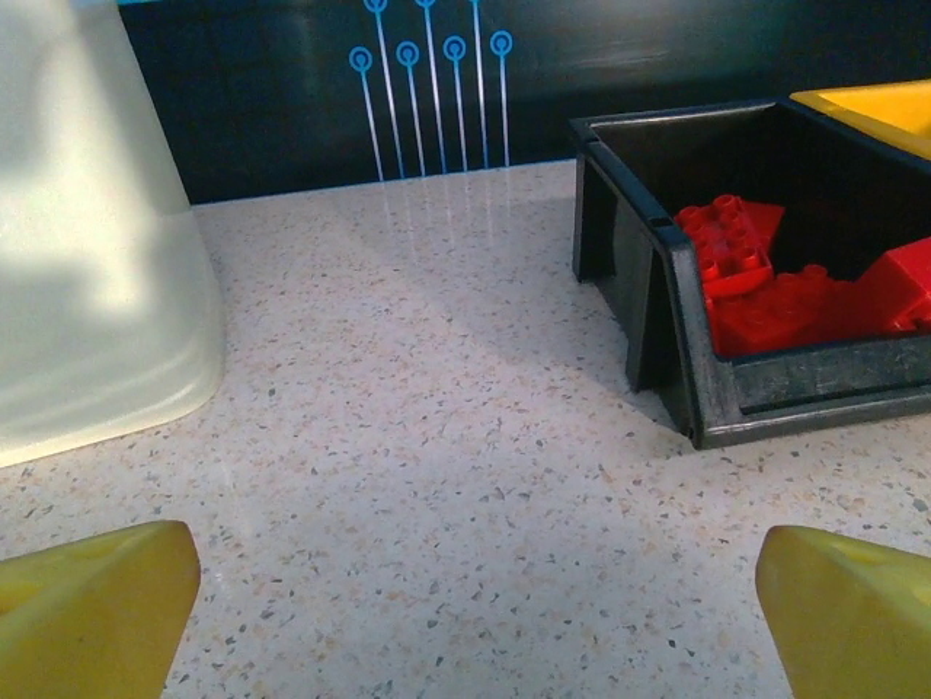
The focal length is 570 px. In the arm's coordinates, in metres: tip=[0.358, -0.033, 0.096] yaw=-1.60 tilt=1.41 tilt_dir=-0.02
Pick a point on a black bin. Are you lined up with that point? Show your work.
Black bin: pixel (854, 195)
Going straight down, the gripper lands: below the image
Offset right in the image ~ 0.165 m
Offset up in the image ~ 0.185 m
Image right, in the arm's axes = (cos(yaw), sin(yaw)) = (cos(-1.60), sin(-1.60)) = (-0.029, -1.000)
Image up, in the arm's axes = (-sin(yaw), cos(yaw)) = (1.000, -0.029)
Move = offset right * image right + offset up * image up = 0.165 * (-0.029, -1.000) + 0.185 * (1.000, -0.029) = (0.180, -0.170) m
New position = tip + move = (0.358, -0.033) + (0.180, -0.170) = (0.538, -0.203) m
Distance to move = sqrt(0.180**2 + (-0.170)**2) = 0.248 m
Lined up (within 0.02 m)? 0.248 >= 0.02, so no
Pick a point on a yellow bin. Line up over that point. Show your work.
Yellow bin: pixel (904, 108)
Going straight down, the gripper lands: below the image
Offset right in the image ~ 0.228 m
Offset up in the image ~ 0.265 m
Image right, in the arm's axes = (cos(yaw), sin(yaw)) = (cos(-1.60), sin(-1.60)) = (-0.029, -1.000)
Image up, in the arm's axes = (-sin(yaw), cos(yaw)) = (1.000, -0.029)
Move = offset right * image right + offset up * image up = 0.228 * (-0.029, -1.000) + 0.265 * (1.000, -0.029) = (0.258, -0.236) m
New position = tip + move = (0.358, -0.033) + (0.258, -0.236) = (0.616, -0.269) m
Distance to move = sqrt(0.258**2 + (-0.236)**2) = 0.350 m
Lined up before the move (within 0.02 m)? 0.350 >= 0.02, so no
